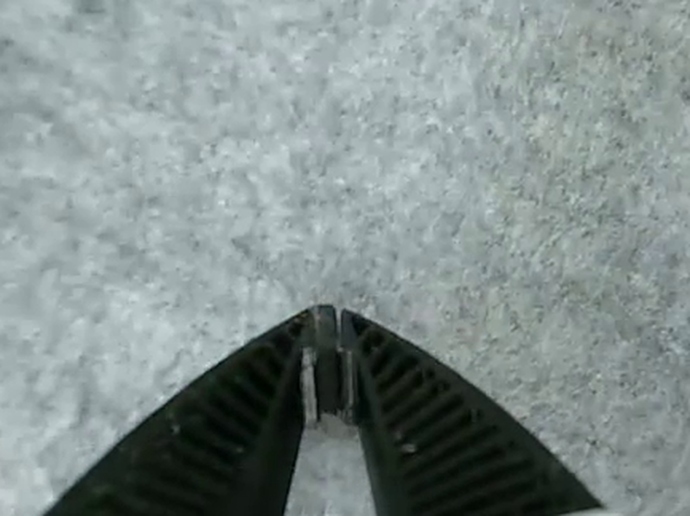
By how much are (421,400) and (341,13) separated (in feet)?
0.229

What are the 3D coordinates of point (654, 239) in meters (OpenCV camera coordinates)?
(0.063, -0.004, 0.147)

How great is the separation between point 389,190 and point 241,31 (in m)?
0.039

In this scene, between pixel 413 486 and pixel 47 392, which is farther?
pixel 47 392

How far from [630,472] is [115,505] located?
0.360 feet

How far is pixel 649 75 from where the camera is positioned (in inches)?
5.61

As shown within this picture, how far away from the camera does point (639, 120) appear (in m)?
0.143

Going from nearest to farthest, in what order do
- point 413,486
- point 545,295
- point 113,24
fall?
point 413,486, point 113,24, point 545,295

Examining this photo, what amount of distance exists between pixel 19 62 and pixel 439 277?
0.082m

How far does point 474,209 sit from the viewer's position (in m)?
0.139

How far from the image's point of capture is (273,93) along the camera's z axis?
0.128 m

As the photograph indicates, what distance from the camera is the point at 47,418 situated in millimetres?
128

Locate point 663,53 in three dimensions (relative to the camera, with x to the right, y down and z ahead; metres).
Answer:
(0.064, -0.041, 0.142)

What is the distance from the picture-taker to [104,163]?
124 mm

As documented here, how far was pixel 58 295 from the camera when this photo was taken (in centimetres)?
12.5

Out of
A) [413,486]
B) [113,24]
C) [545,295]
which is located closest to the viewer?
[413,486]

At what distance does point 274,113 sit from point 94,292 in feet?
0.144

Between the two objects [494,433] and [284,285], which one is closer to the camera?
[494,433]

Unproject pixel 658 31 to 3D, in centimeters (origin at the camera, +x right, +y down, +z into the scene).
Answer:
(6.3, -4.6, 14.2)

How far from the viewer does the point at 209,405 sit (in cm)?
10.3

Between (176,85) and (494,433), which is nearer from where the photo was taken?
(494,433)

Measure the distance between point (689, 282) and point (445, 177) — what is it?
5.8cm

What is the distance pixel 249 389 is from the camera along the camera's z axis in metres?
0.107
